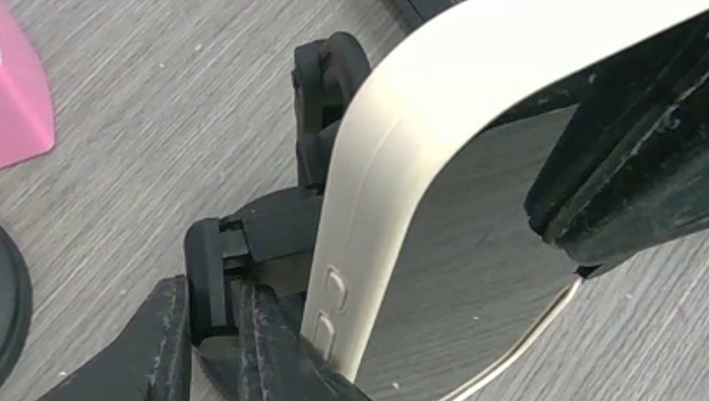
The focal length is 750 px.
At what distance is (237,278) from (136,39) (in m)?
0.282

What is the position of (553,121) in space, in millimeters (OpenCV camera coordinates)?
(26, -11, 108)

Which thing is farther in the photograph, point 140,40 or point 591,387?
point 140,40

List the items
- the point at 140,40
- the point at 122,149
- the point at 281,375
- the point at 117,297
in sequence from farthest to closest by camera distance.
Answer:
the point at 140,40
the point at 122,149
the point at 117,297
the point at 281,375

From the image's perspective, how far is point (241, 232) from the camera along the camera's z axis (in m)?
0.140

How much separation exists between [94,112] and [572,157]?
0.303 meters

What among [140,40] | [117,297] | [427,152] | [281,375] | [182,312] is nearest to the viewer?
[427,152]

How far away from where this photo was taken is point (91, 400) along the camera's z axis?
3.29 inches

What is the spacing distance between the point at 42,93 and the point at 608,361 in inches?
11.33

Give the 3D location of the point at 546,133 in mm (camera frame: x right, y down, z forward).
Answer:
(26, -9, 110)

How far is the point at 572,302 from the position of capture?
357mm

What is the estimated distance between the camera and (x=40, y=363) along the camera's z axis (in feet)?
1.026

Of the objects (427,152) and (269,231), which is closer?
(427,152)

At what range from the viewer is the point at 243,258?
0.454 ft

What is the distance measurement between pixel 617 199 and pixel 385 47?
0.995 ft

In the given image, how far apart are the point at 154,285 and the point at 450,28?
284 mm

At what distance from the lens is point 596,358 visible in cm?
34.7

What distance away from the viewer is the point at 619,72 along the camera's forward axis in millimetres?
106

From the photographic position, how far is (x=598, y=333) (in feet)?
1.155

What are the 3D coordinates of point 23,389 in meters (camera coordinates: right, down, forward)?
(-0.143, 0.082, 0.307)

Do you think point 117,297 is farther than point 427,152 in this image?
Yes

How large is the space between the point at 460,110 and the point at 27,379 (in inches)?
11.59

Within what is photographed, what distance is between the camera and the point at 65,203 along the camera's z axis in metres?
0.345
